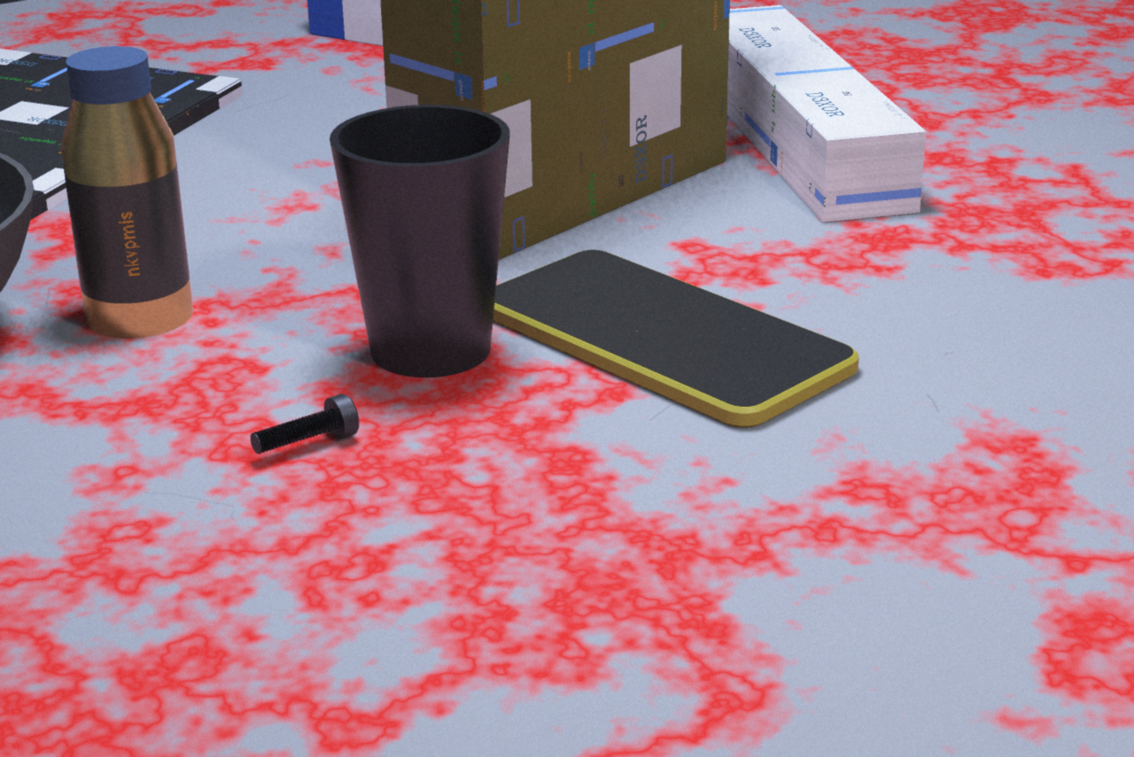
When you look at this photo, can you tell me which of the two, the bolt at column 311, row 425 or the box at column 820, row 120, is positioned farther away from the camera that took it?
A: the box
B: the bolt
A

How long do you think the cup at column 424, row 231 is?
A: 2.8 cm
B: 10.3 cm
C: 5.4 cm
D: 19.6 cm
B

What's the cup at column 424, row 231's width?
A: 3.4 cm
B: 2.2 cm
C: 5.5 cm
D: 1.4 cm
C

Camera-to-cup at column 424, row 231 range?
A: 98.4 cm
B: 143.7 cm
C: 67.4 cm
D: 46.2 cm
C

